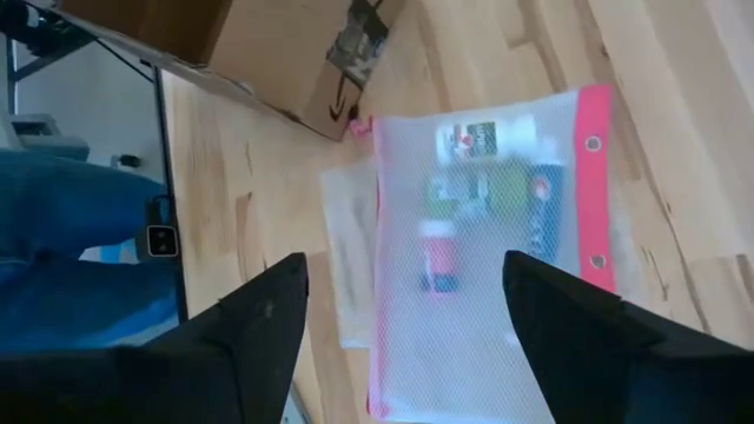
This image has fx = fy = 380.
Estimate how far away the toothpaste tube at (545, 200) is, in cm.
33.2
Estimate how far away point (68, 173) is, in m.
0.820
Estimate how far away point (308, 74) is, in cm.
38.2
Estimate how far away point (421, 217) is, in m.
0.406
